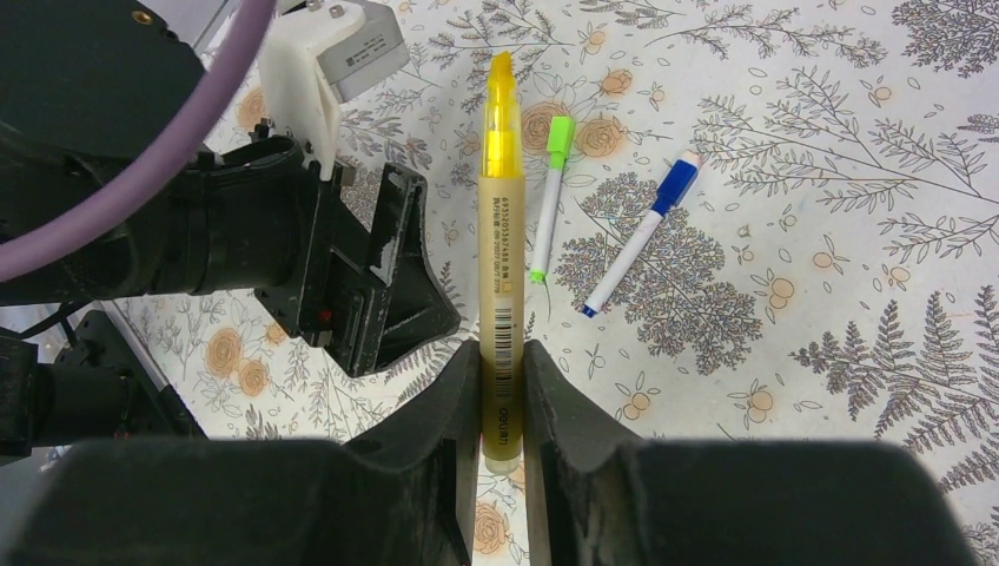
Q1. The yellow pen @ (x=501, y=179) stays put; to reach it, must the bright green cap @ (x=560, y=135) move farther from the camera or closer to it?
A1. closer

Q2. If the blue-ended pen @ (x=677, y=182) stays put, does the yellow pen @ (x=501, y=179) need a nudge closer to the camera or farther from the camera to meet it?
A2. farther

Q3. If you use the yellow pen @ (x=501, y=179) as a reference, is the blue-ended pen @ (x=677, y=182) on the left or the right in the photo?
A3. right

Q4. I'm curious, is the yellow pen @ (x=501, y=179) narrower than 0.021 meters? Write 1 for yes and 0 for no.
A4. 1

